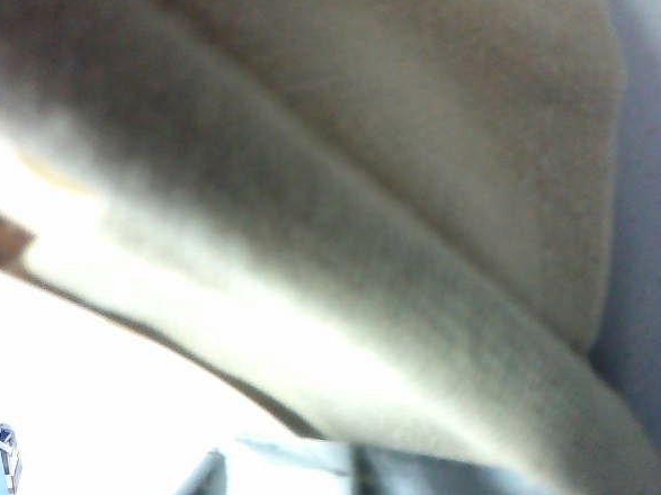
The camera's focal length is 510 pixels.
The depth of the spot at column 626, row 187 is 3 in.
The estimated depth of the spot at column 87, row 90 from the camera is 4 in.
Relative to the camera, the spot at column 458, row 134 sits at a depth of 4 in.
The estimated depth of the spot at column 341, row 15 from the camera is 4 in.
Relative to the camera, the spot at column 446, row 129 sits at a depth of 4 in.
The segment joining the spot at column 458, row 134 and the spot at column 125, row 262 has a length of 3 in.
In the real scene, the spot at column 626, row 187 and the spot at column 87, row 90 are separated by 4 in, point to point.
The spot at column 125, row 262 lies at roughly 4 in from the camera.
